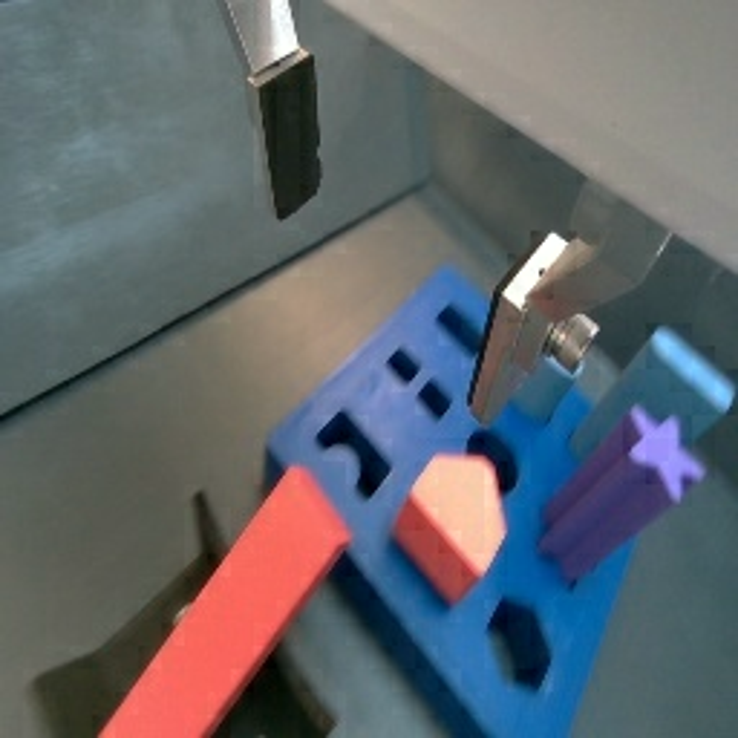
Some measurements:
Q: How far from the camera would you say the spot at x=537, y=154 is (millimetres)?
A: 491 mm.
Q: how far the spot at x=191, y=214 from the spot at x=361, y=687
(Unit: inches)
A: 12.6 in.
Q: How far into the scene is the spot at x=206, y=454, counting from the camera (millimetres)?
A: 349 mm.
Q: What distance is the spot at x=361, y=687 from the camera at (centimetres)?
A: 29.7 cm.
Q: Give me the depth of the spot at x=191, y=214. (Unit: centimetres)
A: 39.9 cm.
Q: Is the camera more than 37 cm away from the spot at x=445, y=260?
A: Yes.
